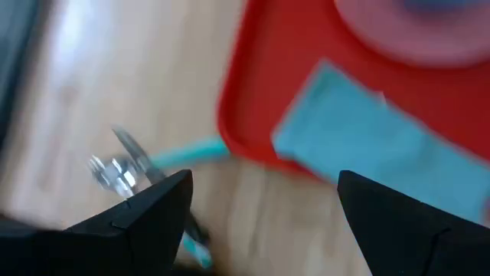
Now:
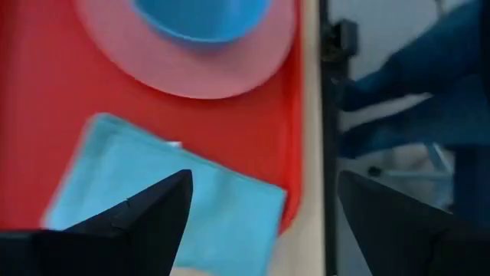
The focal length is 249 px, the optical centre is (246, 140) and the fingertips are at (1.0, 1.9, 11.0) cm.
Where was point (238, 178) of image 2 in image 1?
[443, 147]
